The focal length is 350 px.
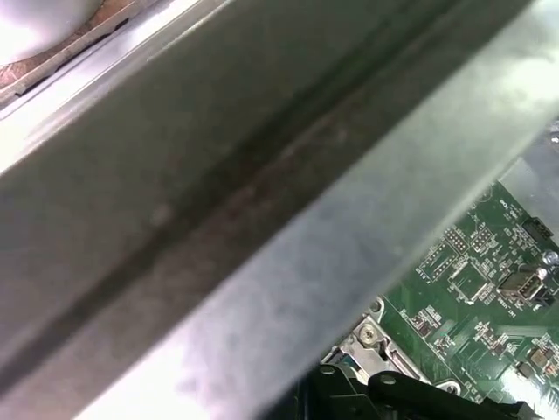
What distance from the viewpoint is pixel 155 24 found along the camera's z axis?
19.9cm

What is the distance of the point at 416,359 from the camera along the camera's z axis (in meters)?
0.170

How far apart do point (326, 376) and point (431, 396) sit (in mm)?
31

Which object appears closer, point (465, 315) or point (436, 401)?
point (436, 401)

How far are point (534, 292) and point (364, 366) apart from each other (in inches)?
3.55

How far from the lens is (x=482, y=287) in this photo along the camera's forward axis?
0.585ft

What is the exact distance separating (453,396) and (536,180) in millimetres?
163

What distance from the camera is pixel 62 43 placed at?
186 millimetres

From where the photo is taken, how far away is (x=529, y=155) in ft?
0.672

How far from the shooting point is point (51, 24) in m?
0.177

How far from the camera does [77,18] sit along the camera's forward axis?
0.183 metres

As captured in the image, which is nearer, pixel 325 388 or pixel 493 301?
pixel 325 388

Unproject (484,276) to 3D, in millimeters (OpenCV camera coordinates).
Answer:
(107, 32, 179)

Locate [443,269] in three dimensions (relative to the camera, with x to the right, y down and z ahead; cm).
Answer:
(8.5, 2.9, 17.7)

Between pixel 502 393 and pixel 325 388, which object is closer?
pixel 325 388

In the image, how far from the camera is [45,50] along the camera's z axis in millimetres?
183

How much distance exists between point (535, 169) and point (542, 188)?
0.040 feet

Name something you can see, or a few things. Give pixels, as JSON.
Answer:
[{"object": "grey sheet-metal wall", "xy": [263, 220]}]
